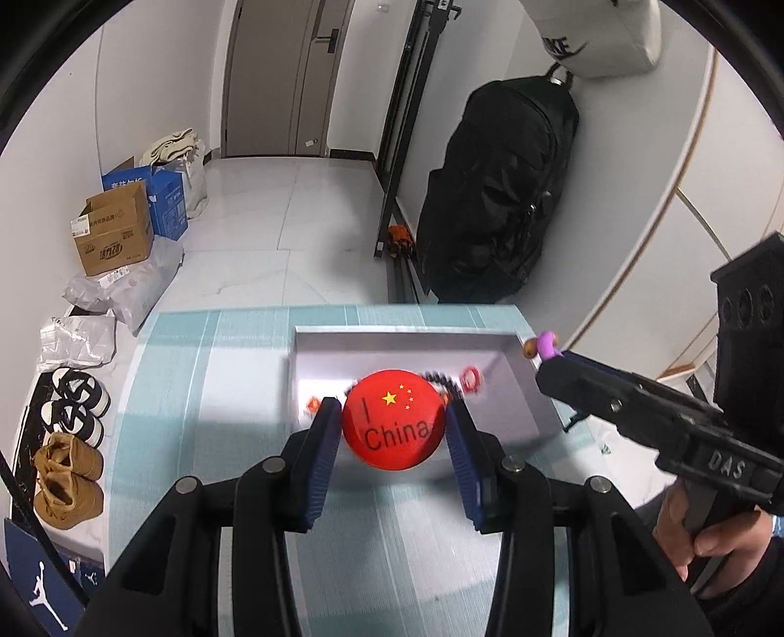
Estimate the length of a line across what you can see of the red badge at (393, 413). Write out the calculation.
Physical span ~ 4.2 cm
Endpoints: (393, 370), (393, 470)
Apparent span = 470 - 370 = 100 px
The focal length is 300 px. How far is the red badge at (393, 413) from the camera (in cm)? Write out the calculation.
Distance = focal length * physical span / apparent span = 300 * 4.2 / 100 = 12.6 cm
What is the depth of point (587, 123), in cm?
32.1
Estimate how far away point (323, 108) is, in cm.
175.8
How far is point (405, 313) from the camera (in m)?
0.330
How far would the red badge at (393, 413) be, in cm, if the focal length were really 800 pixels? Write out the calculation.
Distance = focal length * physical span / apparent span = 800 * 4.2 / 100 = 33.6 cm
